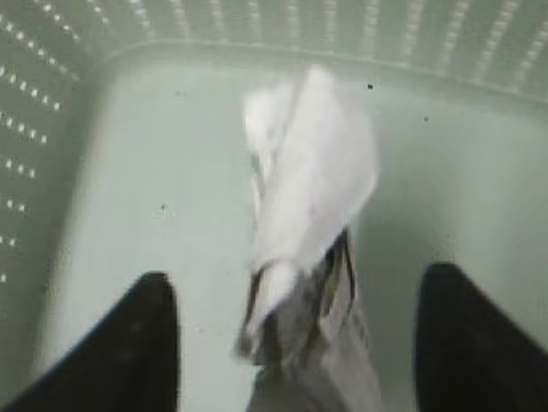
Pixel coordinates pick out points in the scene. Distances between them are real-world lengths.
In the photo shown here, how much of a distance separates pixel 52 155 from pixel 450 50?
0.108 metres

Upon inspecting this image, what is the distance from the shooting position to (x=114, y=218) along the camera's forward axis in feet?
0.728

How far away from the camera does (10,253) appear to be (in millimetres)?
205

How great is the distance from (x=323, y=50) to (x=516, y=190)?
0.065 metres

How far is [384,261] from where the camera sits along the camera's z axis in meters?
0.213

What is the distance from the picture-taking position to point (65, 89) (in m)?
0.210

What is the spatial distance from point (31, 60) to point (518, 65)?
11.8cm

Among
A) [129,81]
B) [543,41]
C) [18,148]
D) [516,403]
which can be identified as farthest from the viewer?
[129,81]

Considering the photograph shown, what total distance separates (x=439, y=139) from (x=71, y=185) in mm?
103

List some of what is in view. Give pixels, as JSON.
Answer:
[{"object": "waste paper", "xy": [312, 163]}]

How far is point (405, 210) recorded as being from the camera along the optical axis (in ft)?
0.704

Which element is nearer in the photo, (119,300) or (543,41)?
(119,300)

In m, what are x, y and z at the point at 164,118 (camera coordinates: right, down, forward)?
(-0.031, -0.025, 0.224)

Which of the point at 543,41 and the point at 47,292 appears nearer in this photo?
the point at 543,41

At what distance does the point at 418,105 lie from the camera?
216 mm

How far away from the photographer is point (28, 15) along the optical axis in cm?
19.0

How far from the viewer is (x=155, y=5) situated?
20.0 cm

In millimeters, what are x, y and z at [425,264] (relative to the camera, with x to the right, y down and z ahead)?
(41, 16, 212)
